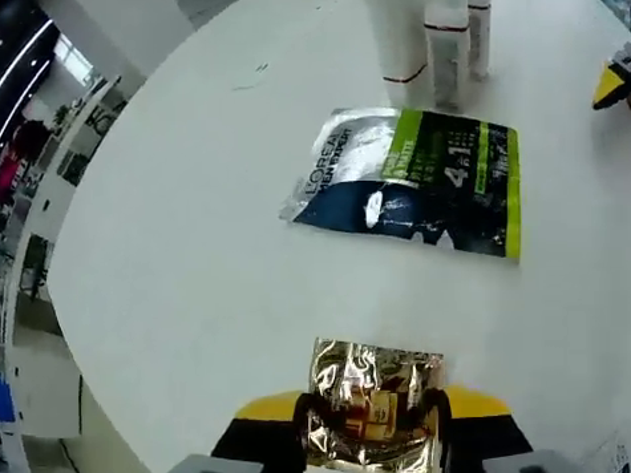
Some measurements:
**Question:** How much more distant from the viewpoint is pixel (510, 234) than pixel (403, 352)? Round it. Write numbers in words.
**Answer:** three centimetres

**Question:** Please tell me the depth of pixel (350, 137) as seen from the camera. Round it. Write numbers in words.
**Answer:** twenty-one centimetres

**Question:** Any idea how far pixel (150, 393) is from pixel (403, 352)? Round it. Write numbers in words.
**Answer:** twenty-three centimetres

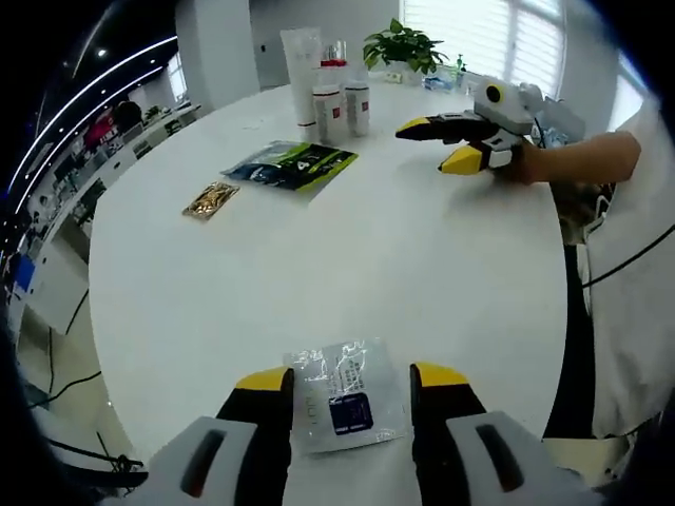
**Question:** Please tell me the depth of pixel (335, 348) as seen from the camera. Round it. Write numbers in words.
**Answer:** thirteen centimetres

**Question:** Any idea how far pixel (335, 348) is from pixel (389, 342)? Round it. Write numbers in words.
**Answer:** three centimetres

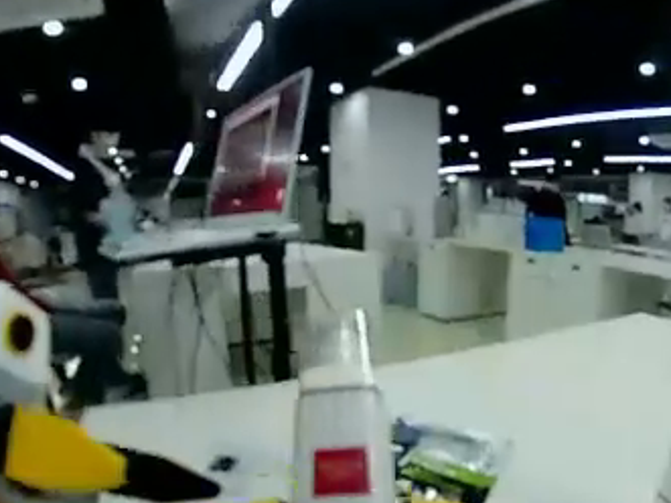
**Question:** Please tell me the depth of pixel (303, 7) as seen from the camera. Round it. Write numbers in words.
**Answer:** three hundred twenty-one centimetres

**Question:** Any idea how far pixel (406, 368) is from pixel (564, 370)? Round it. Write numbers in words.
**Answer:** twenty-three centimetres

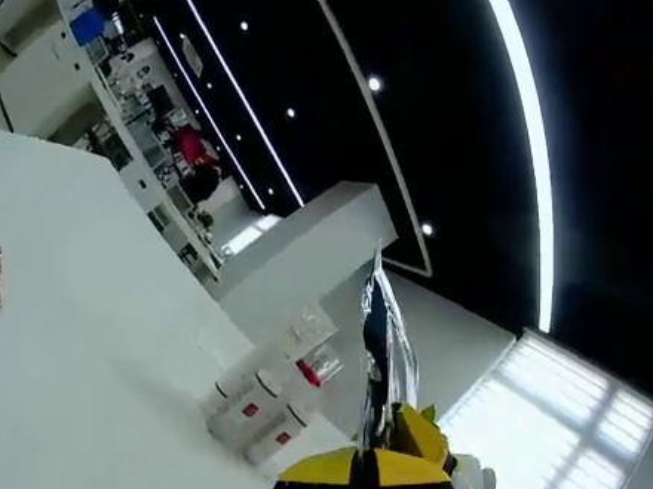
**Question:** Please tell me the depth of pixel (514, 245) as seen from the camera. Round it. Write numbers in words.
**Answer:** two hundred thirty-two centimetres

**Question:** Any idea how far pixel (163, 70) is from pixel (524, 311)? Round it. Write numbers in words.
**Answer:** six hundred ninety centimetres

